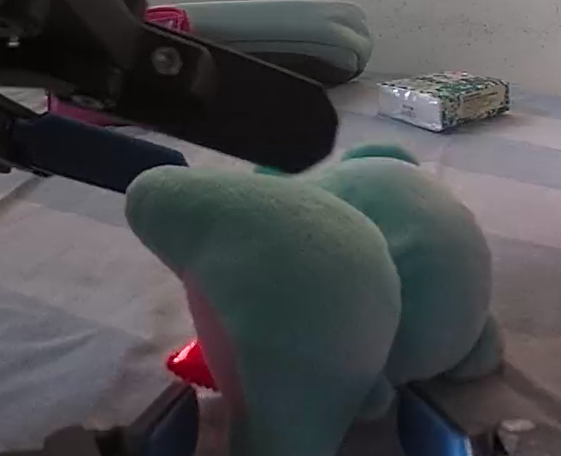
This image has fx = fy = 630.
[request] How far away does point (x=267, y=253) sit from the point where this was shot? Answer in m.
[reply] Somewhere near 0.118 m.
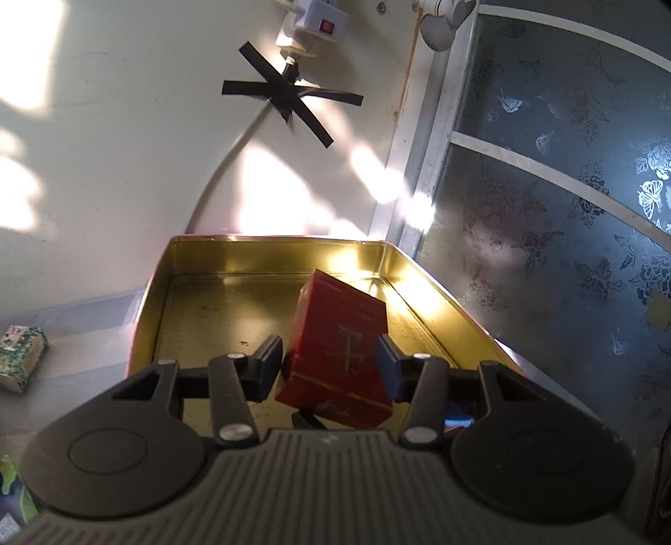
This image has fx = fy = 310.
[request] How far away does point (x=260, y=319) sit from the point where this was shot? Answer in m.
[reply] Somewhere near 0.341 m.
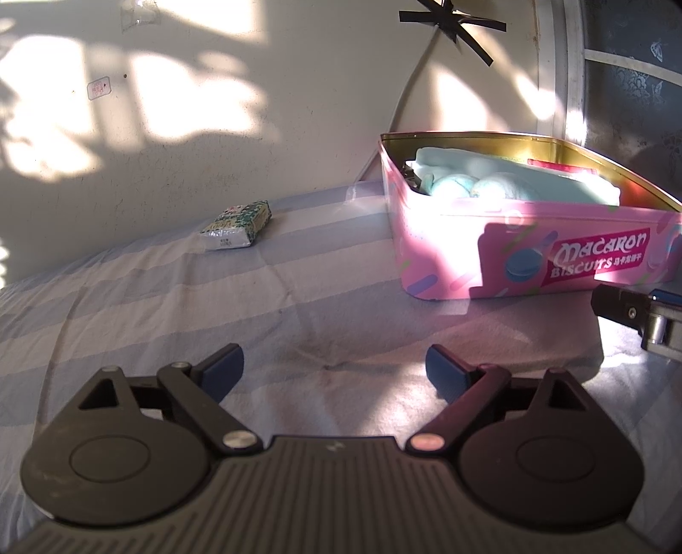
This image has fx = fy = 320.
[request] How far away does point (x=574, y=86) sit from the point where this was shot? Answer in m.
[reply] Somewhere near 0.409 m.
